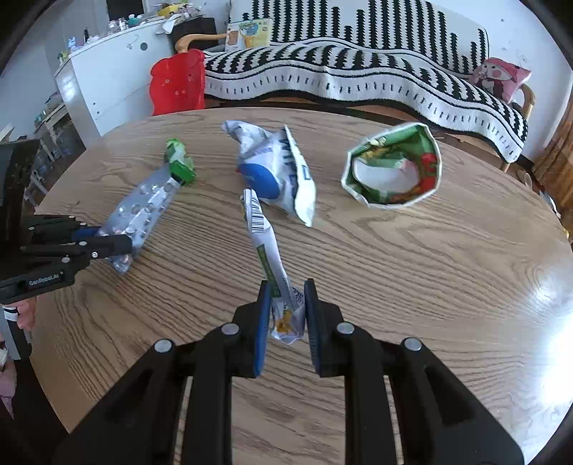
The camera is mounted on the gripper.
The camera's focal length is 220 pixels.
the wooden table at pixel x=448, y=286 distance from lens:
14 cm.
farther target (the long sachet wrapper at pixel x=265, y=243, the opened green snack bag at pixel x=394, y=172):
The opened green snack bag.
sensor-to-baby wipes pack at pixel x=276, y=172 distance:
16 cm.
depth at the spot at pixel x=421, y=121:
59 cm.
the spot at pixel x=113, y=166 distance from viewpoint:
28 cm.
